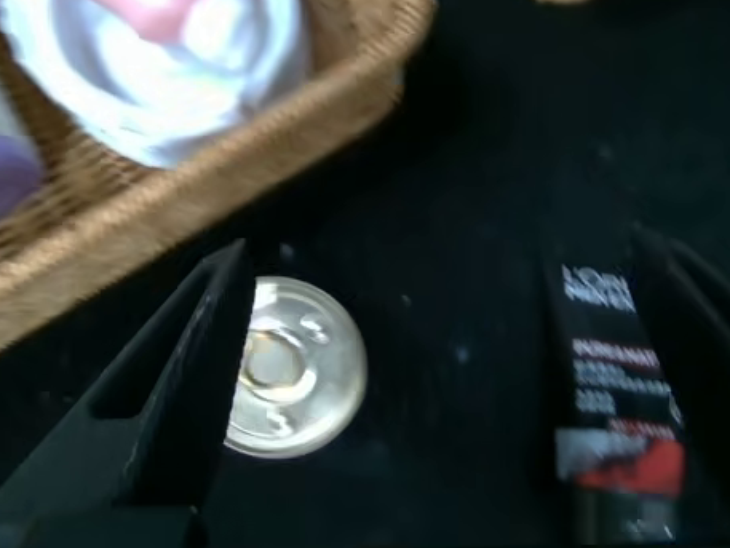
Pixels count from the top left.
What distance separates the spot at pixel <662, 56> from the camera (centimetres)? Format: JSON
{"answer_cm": 24.7}
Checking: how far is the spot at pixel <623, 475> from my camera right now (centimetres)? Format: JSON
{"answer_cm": 19.1}
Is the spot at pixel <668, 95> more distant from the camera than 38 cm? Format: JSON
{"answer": false}
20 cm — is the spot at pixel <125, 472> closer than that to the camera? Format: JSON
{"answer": true}
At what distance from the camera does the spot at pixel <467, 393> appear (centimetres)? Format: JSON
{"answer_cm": 23.1}
